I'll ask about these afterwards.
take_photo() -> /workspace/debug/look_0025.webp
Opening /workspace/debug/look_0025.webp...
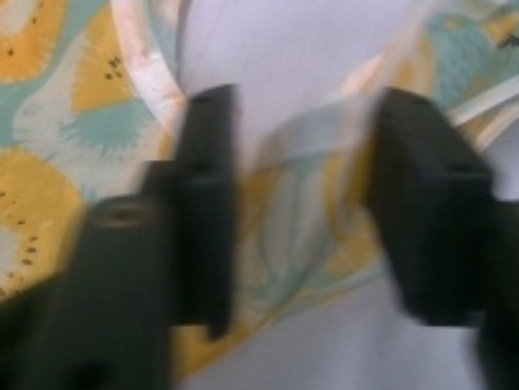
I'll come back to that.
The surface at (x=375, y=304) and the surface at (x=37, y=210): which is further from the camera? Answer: The surface at (x=375, y=304)
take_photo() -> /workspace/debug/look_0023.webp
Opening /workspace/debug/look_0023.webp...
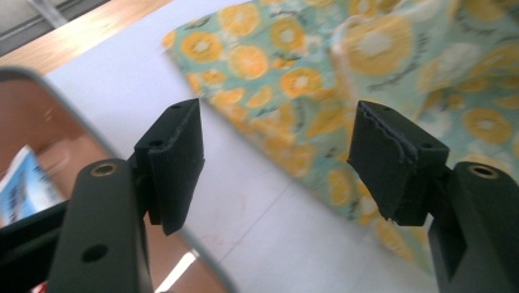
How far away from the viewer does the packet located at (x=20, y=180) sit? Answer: 8.7 in
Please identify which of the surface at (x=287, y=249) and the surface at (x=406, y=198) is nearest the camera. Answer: The surface at (x=406, y=198)
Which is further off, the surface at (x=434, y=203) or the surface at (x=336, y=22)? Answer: The surface at (x=336, y=22)
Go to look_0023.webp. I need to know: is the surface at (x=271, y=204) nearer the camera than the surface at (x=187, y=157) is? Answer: No
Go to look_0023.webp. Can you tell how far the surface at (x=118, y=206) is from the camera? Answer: 2.5 in
